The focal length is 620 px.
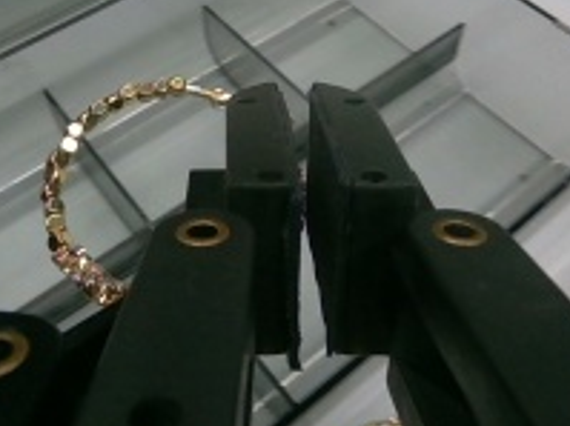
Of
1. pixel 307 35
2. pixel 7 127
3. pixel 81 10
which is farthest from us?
pixel 307 35

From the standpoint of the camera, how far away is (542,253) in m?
0.19

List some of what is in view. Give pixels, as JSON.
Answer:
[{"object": "gold bead bracelet", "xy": [70, 172]}]

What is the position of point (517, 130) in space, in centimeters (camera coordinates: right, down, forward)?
(7.6, -2.8, 20.7)

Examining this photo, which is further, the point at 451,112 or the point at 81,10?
the point at 451,112

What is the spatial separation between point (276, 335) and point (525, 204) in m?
0.13

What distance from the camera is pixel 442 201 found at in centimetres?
19.3

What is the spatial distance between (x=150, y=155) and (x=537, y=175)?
12.3 centimetres

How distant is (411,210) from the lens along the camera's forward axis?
83 millimetres

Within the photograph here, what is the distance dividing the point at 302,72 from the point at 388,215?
145 millimetres

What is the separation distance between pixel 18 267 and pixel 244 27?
0.11 meters

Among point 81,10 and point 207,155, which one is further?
point 207,155

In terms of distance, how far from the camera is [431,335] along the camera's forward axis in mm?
74

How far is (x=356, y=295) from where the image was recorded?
0.287 feet

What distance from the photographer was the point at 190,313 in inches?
2.45

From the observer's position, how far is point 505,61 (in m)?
0.19

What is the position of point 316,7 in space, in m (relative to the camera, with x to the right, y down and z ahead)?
(0.012, -0.079, 0.233)

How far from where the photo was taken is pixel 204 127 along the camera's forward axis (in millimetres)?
205
